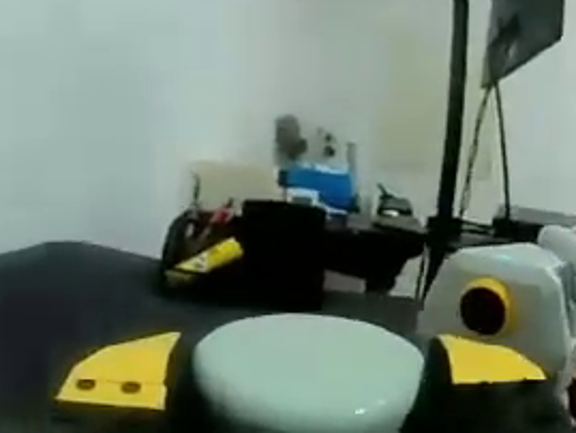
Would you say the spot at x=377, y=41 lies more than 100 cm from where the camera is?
yep
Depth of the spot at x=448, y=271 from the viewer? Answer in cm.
Approximately 19.1 cm.
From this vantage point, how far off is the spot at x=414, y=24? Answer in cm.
Depth: 221.5 cm.
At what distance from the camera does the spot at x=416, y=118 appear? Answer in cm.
About 229.6 cm from the camera.
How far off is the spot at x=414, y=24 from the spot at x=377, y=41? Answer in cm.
Straight line: 22.6 cm.
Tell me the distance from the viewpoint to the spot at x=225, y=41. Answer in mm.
Approximately 1410 mm.
